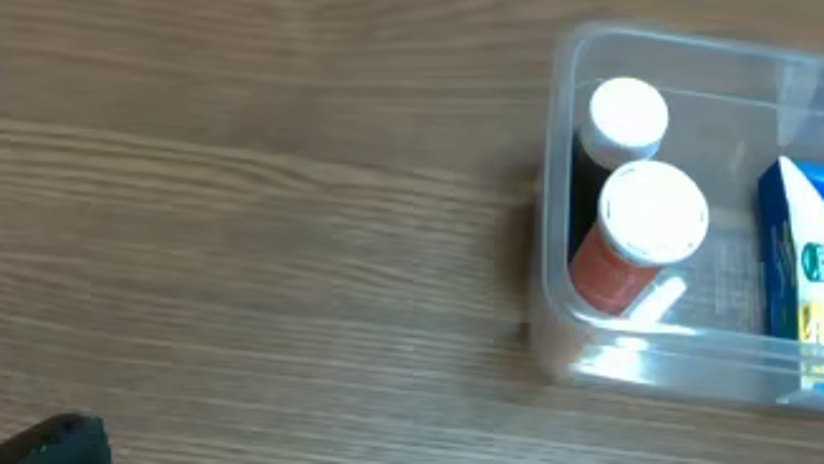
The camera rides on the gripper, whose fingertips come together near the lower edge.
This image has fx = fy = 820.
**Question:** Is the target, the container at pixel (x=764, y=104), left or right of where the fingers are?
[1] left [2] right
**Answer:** [2]

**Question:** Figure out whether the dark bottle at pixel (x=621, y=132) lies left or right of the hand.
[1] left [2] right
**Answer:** [2]

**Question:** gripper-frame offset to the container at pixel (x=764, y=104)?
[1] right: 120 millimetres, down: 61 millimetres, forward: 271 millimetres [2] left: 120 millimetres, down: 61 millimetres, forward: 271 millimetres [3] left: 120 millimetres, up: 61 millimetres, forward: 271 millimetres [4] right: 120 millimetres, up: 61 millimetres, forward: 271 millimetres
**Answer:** [1]

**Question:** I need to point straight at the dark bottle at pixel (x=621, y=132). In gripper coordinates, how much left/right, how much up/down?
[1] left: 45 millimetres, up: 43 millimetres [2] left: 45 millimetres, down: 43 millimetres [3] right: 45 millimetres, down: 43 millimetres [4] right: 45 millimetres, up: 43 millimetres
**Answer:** [3]

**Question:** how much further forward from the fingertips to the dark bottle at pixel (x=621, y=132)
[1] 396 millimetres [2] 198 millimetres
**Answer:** [2]

